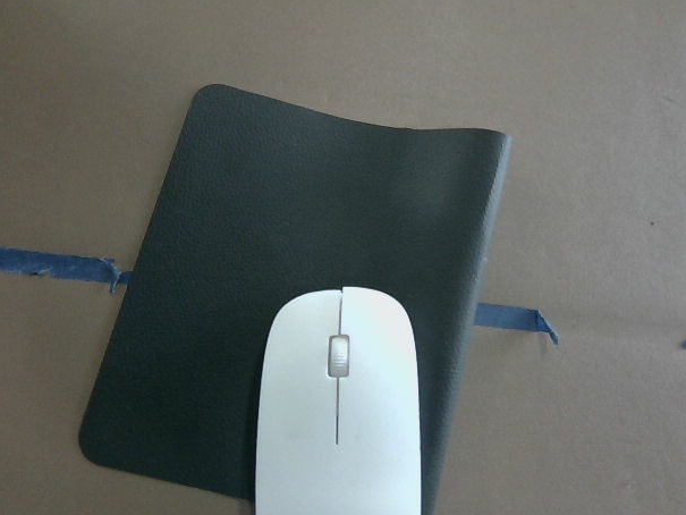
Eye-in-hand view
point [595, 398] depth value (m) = 0.225
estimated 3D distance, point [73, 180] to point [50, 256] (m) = 0.033
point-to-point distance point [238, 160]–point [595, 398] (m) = 0.185
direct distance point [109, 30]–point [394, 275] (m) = 0.168
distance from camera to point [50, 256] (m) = 0.212
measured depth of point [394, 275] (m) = 0.223
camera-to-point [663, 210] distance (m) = 0.249
